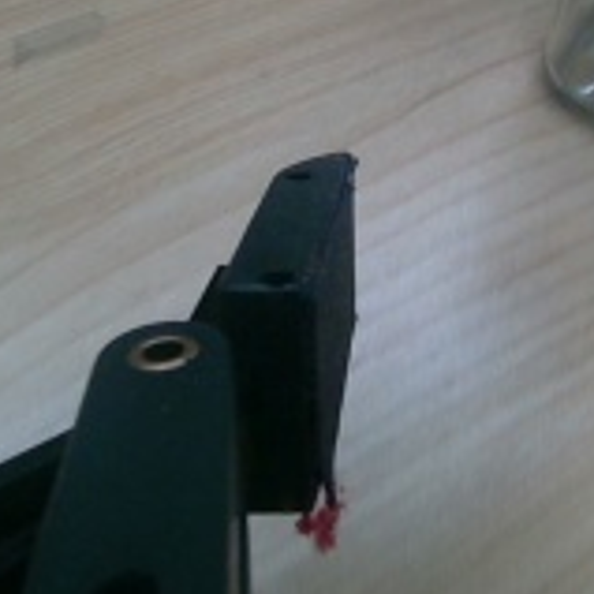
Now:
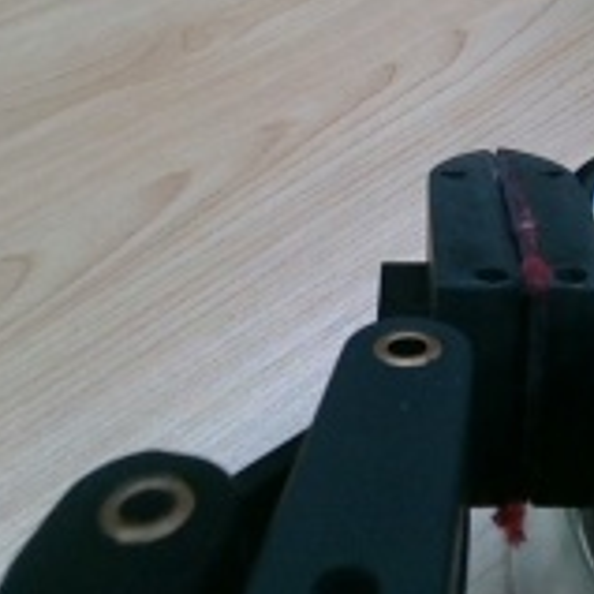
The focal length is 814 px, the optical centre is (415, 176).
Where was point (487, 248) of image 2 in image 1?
on the gripper
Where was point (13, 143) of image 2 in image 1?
out of view
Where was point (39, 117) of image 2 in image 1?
out of view
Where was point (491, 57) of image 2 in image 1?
out of view
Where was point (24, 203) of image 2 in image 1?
out of view
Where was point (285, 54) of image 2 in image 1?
out of view
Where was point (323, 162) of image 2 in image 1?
out of view
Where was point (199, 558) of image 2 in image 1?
on the gripper
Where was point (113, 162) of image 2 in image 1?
out of view
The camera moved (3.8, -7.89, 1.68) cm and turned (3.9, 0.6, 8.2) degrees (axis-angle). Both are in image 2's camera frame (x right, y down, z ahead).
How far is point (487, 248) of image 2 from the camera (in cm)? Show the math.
Same point in image 1: it moves with the camera, so can't triangulate
Depth ≈ 8.4 cm
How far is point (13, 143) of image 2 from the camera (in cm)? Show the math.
Same point in image 1: out of view, so can't triangulate
Depth ≈ 25.5 cm
